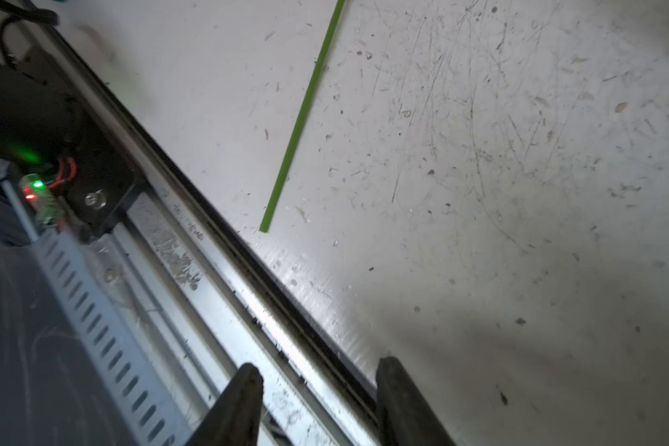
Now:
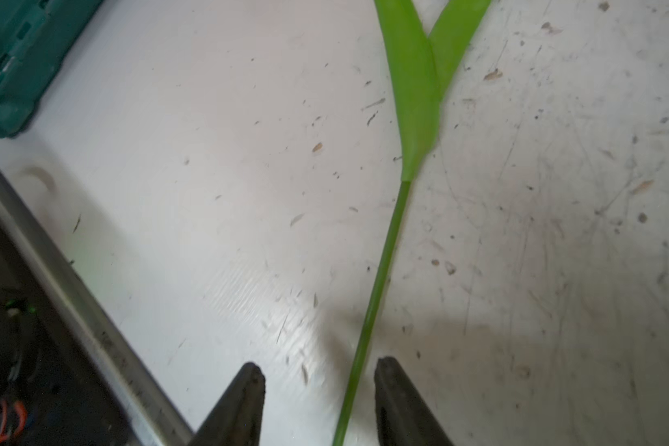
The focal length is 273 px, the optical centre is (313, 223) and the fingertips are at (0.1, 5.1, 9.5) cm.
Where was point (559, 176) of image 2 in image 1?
out of view
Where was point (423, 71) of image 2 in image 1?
out of view
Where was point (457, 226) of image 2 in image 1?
[377, 27]
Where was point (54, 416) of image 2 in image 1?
[95, 167]
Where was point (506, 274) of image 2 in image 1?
[404, 54]
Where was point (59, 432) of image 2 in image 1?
[99, 177]
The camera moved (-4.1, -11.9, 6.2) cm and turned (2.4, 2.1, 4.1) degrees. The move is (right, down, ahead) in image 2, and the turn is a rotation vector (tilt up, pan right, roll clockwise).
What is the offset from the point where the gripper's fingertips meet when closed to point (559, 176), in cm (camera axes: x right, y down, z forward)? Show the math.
Match in image 1: out of view, so can't triangulate
Estimated depth ≈ 12.2 cm
Right of the camera = (x − centre x) × depth ÷ focal length = (559 − 313) × 12.2 ÷ 273 = 11.0 cm
Down from the camera = (y − centre y) × depth ÷ focal length = (176 − 223) × 12.2 ÷ 273 = -2.1 cm
From the fingertips = (right, down, depth) − fingertips = (11.0, -2.1, 12.2) − (0.1, 5.1, 9.5) = (10.9, -7.2, 2.7) cm
Between the fingers? no
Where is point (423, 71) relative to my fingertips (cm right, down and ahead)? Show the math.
Match in image 1: out of view, so can't triangulate
Estimated depth ≈ 13.3 cm
Right of the camera ≈ 5.3 cm
Down from the camera ≈ -6.9 cm
From the fingertips = (right, down, depth) − fingertips = (5.3, -6.9, 13.3) − (0.1, 5.1, 9.5) = (5.2, -12.0, 3.8) cm
Between the fingers? no
